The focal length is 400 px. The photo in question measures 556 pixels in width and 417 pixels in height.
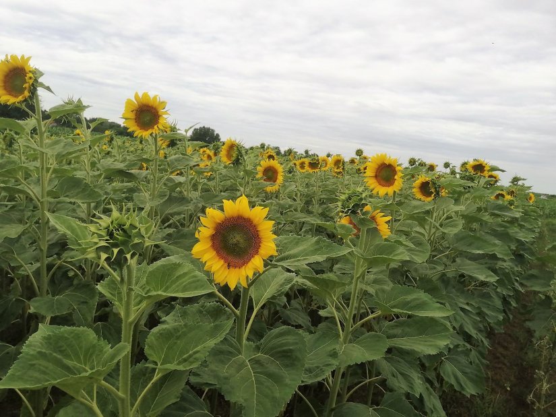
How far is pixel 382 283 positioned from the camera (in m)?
2.44

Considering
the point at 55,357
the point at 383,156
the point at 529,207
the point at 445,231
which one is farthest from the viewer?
the point at 529,207

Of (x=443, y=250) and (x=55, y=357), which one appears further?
(x=443, y=250)

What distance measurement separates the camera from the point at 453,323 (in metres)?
2.86

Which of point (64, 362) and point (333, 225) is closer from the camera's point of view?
point (64, 362)

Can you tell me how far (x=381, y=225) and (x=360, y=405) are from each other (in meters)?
1.07

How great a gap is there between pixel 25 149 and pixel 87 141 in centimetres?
360

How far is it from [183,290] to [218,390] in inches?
46.2

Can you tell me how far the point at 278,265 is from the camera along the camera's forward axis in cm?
162

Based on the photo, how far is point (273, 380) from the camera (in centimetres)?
145

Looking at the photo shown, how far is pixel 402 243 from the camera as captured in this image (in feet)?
8.14

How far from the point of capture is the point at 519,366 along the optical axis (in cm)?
464

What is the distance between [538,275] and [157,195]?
4054 mm

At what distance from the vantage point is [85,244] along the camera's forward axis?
1.19m

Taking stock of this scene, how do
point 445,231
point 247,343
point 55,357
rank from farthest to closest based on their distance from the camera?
point 445,231
point 247,343
point 55,357

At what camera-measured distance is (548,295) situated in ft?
13.6

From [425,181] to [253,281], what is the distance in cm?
314

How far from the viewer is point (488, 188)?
20.5 ft

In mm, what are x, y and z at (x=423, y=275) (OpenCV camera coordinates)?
(1224, 561, 3391)

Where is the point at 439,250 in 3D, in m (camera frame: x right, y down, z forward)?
(1.83, 0.47, 4.58)

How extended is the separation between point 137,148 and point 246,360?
8817 mm

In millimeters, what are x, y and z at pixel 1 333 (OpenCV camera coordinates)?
(-2163, 974, 3150)

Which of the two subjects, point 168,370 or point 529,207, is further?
point 529,207
